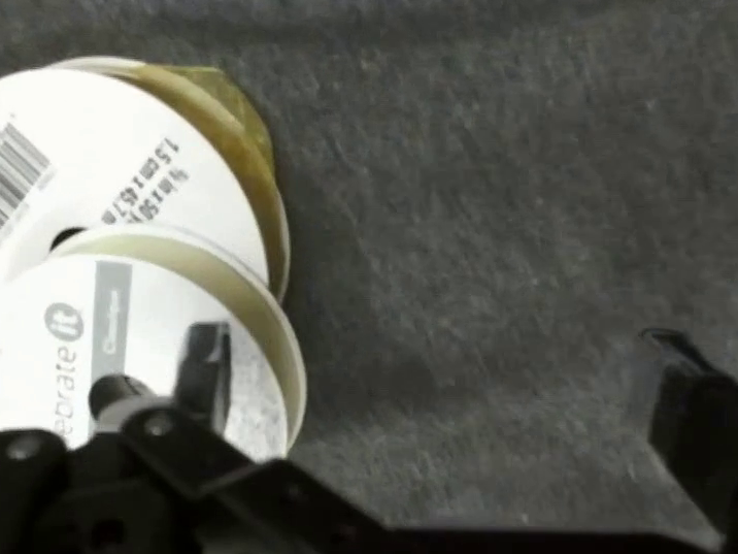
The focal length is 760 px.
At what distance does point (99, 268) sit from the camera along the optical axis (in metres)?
0.156

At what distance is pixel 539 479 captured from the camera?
204 millimetres

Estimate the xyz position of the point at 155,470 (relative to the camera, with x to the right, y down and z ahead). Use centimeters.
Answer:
(-3.0, 2.7, 10.4)

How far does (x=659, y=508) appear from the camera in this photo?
0.201 metres

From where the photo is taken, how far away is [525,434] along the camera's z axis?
0.200 meters

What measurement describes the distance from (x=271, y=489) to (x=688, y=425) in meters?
0.090

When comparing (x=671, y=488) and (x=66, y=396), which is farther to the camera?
(x=671, y=488)

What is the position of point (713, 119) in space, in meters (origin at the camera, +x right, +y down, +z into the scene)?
(0.072, -0.033, 0.165)

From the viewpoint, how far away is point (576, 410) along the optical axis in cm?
19.5

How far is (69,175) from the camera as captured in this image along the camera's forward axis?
17.1cm

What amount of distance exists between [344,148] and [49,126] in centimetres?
6.9

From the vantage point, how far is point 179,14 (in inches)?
6.89

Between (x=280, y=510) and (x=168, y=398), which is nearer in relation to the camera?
(x=280, y=510)

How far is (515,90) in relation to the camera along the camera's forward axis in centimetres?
17.0

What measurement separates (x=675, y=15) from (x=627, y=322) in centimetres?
6.8

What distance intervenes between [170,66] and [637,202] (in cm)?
11.3

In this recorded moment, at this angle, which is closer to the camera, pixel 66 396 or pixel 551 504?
pixel 66 396
